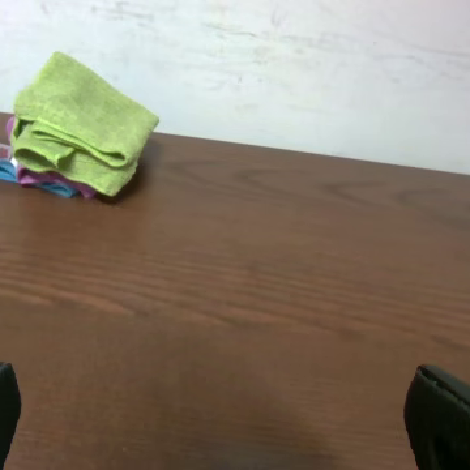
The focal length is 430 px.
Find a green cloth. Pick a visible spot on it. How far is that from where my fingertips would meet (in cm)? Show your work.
Where the fingertips would meet: at (205, 386), depth ≈ 9.5 cm
Green cloth: at (82, 129), depth ≈ 41.1 cm
Ahead = object depth − fingertip depth = 41.1 − 9.5 = 31.6 cm
Right of the fingertips ≈ -12.2 cm
Down from the fingertips ≈ -13.7 cm
Distance = √(ahead² + right² + down²) = √(31.6² + (-12.2)² + (-13.7)²) = 36.5 cm
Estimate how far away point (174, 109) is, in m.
0.619
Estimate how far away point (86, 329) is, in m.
0.310
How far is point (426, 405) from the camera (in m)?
0.087
